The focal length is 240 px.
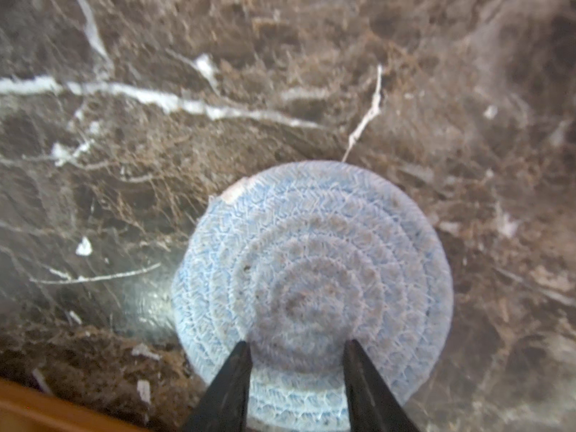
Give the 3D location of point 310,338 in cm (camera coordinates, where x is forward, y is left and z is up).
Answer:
(9.6, -0.9, -4.5)

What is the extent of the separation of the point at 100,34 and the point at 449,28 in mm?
127

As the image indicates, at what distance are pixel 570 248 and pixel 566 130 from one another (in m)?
0.039

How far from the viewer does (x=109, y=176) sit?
104 millimetres

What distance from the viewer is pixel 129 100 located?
0.098m

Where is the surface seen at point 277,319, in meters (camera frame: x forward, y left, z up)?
(0.097, 0.004, -0.039)

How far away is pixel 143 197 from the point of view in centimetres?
10.3

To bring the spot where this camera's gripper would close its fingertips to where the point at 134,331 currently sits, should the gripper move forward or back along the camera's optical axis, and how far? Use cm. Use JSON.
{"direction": "forward", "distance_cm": 1.9}

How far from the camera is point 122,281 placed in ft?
0.362

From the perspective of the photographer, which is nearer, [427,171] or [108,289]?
[427,171]

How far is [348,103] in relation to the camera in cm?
8.7

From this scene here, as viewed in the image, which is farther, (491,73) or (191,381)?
(191,381)

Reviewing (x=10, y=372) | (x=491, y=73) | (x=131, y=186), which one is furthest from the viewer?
(x=10, y=372)

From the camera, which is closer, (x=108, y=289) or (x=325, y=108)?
(x=325, y=108)

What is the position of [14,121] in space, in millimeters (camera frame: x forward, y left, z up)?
(105, 114, 37)

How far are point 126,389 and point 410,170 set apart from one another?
157mm

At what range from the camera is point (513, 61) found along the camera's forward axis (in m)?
0.079

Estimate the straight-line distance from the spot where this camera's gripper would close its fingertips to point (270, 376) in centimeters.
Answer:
1.6

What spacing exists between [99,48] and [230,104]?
5.5 cm

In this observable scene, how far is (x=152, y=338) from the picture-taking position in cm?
11.3

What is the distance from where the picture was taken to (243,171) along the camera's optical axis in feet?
0.315

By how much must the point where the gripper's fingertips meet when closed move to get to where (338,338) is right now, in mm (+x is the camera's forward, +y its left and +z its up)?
(0, -18, 6)

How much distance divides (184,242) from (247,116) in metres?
0.055

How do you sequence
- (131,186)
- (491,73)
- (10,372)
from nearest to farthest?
(491,73), (131,186), (10,372)

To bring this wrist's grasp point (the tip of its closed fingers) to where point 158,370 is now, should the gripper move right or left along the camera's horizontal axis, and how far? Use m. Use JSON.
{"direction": "left", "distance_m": 0.062}

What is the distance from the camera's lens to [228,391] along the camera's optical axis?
0.224 feet

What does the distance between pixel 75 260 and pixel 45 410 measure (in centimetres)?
6.3
